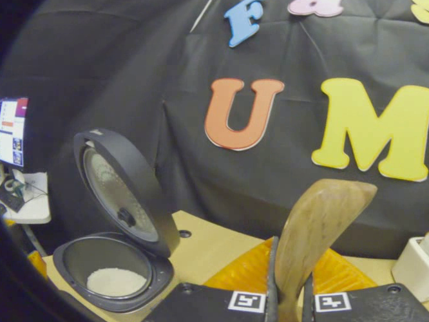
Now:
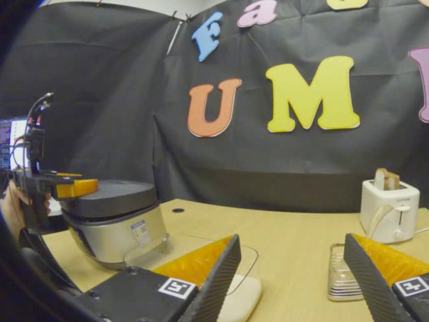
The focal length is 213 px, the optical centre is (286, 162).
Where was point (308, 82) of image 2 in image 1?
[378, 112]
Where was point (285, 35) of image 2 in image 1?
[353, 38]
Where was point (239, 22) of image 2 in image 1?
[290, 8]
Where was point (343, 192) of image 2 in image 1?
[382, 245]
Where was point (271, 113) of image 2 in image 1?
[320, 140]
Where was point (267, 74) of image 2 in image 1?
[323, 87]
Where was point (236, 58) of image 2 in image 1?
[280, 53]
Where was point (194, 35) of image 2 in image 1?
[227, 13]
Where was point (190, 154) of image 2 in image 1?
[204, 165]
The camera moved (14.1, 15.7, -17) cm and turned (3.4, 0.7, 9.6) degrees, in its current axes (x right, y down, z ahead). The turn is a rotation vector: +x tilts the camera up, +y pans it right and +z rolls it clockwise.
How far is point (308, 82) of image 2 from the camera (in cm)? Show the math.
In image 1: (378, 112)
Lens distortion: too large to triangulate
Estimated depth ≈ 73.3 cm
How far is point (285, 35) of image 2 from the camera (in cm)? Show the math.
In image 1: (353, 38)
Lens distortion: too large to triangulate
Estimated depth ≈ 77.1 cm
